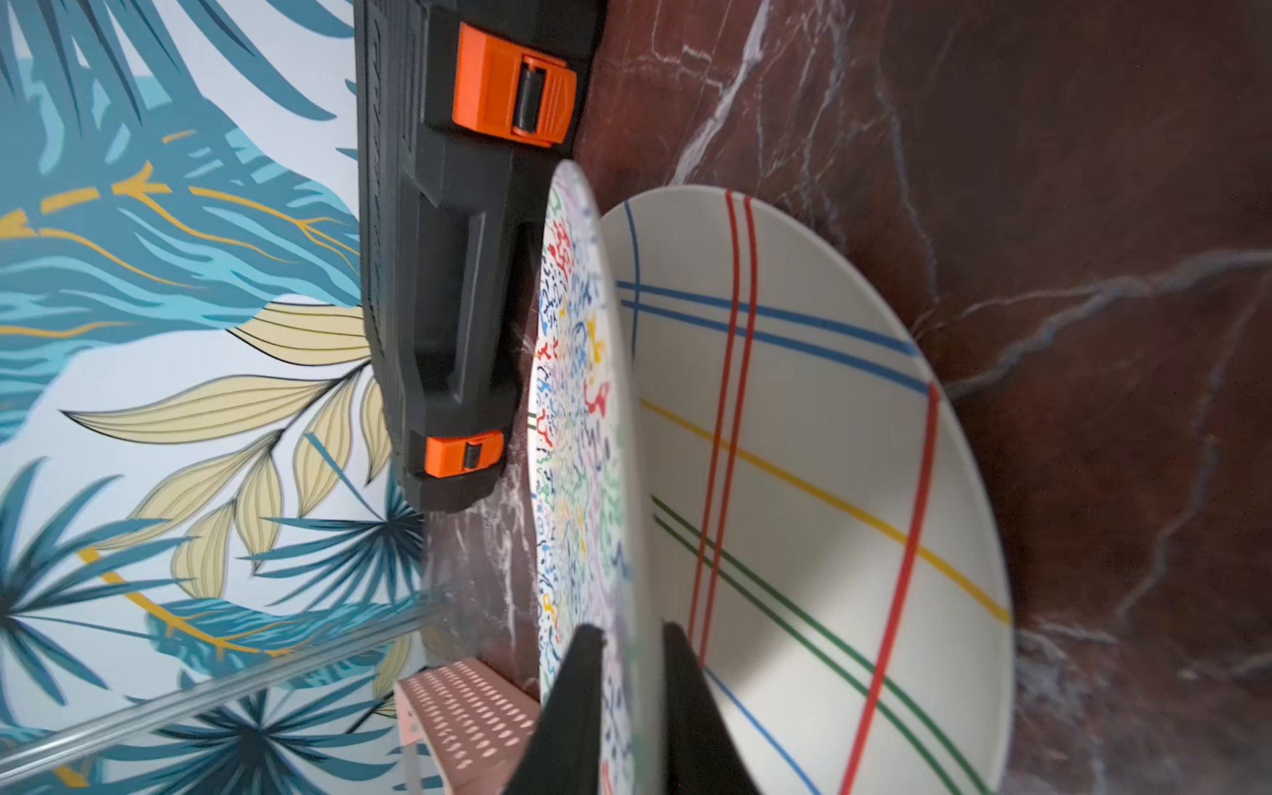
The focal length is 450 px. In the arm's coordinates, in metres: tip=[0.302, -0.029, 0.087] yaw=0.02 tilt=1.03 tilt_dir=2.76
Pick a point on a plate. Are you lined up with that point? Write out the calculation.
Plate: at (845, 619)
Where the gripper would land, going straight down: (829, 555)
Gap right in the picture ≈ 0.007 m
Gap up in the picture ≈ -0.016 m
Picture right, in the arm's axes = (cos(yaw), sin(yaw)) = (cos(0.02), sin(0.02)) = (1.000, 0.020)
Picture up, in the arm's axes = (-sin(yaw), cos(yaw)) = (-0.020, 1.000)
Move = gap right × picture right + gap up × picture up = 0.007 × (1.000, 0.020) + (-0.016) × (-0.020, 1.000) = (0.007, -0.016) m
New position = tip + move = (0.302, -0.029) + (0.007, -0.016) = (0.309, -0.045) m
Length of the move = √(0.007² + (-0.016)²) = 0.017 m
Lined up (within 0.02 m)? 0.017 < 0.02, so yes
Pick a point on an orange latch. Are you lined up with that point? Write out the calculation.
Orange latch: at (514, 87)
Where the gripper would land, going straight down: (829, 555)
Gap right in the picture ≈ -0.135 m
Gap up in the picture ≈ 0.165 m
Picture right, in the arm's axes = (cos(yaw), sin(yaw)) = (cos(0.02), sin(0.02)) = (1.000, 0.020)
Picture up, in the arm's axes = (-sin(yaw), cos(yaw)) = (-0.020, 1.000)
Move = gap right × picture right + gap up × picture up = -0.135 × (1.000, 0.020) + 0.165 × (-0.020, 1.000) = (-0.138, 0.162) m
New position = tip + move = (0.302, -0.029) + (-0.138, 0.162) = (0.164, 0.133) m
Length of the move = √((-0.138)² + 0.162²) = 0.213 m
Lined up (within 0.02 m)? 0.213 ≥ 0.02, so no
